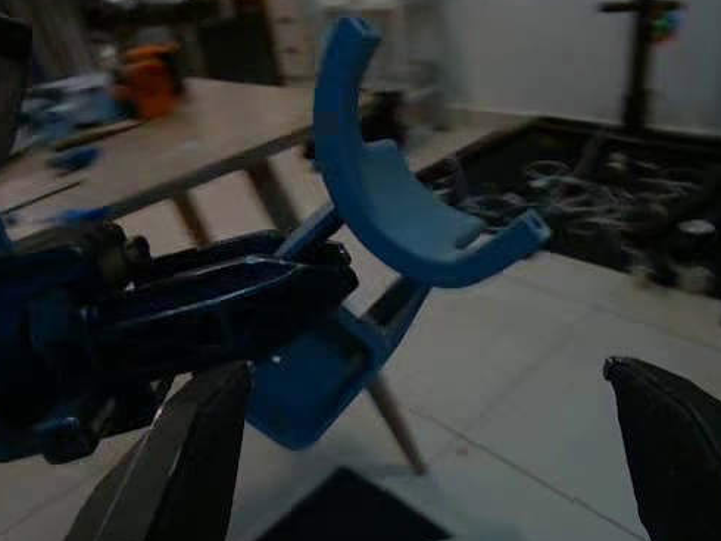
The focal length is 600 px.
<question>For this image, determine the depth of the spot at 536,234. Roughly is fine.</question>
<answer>147 mm</answer>
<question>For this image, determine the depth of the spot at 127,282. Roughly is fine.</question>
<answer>172 mm</answer>
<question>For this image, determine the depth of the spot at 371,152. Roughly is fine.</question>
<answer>168 mm</answer>
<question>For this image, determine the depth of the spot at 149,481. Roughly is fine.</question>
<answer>73 mm</answer>
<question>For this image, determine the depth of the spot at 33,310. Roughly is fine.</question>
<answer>155 mm</answer>
